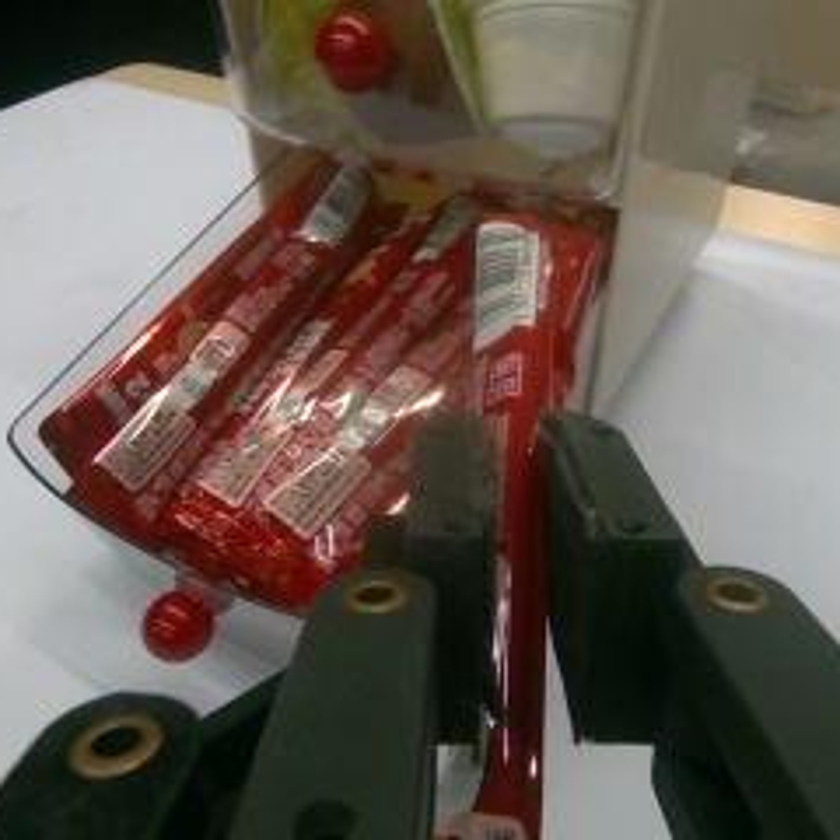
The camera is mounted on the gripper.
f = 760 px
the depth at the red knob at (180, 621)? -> 7.2 inches
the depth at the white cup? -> 6.9 inches
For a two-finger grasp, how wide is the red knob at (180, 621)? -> 0.6 inches
